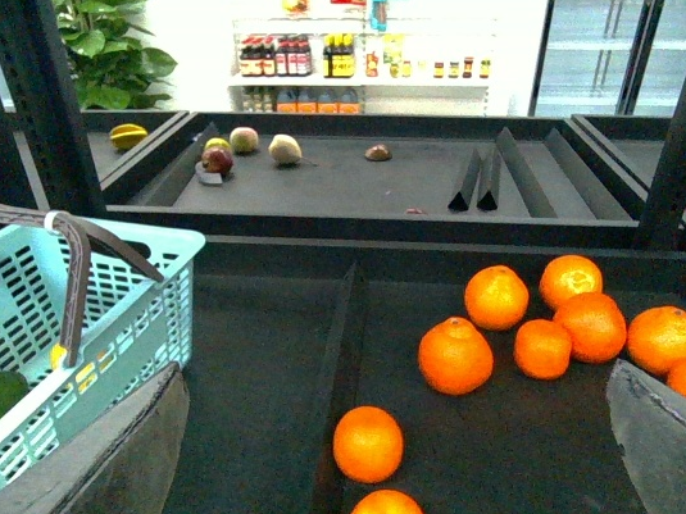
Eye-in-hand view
**Question:** Between pixel (608, 317) and the oranges located at (549, 324), how far is it?
**Answer:** 78mm

**Question:** What distance separates the oranges located at (549, 324) from the camera?
**Answer:** 689mm

**Question:** What depth would a depth sensor at the camera report for pixel (376, 421)?
**Answer:** 554mm

**Question:** Find the distance between pixel (658, 395) and the camera.
**Answer:** 85mm

**Question:** How far is pixel (376, 421) away from pixel (445, 444)?
**Answer:** 110mm

**Question:** Assess if pixel (641, 459) is at a larger distance from the camera than pixel (499, 298).
**Answer:** no

**Question:** Estimate the distance between the camera and pixel (608, 317).
**Answer:** 681mm

